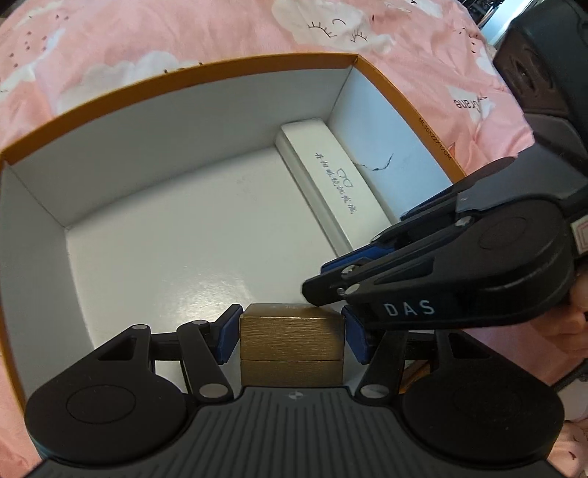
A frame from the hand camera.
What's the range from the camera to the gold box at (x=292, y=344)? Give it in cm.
Looks like 13.3 cm.
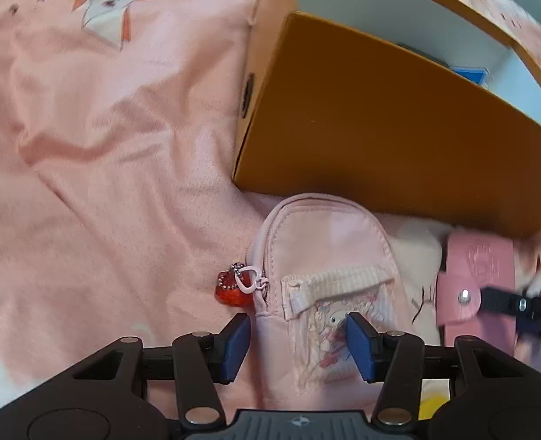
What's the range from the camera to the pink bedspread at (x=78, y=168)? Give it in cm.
Looks like 17.4 cm.
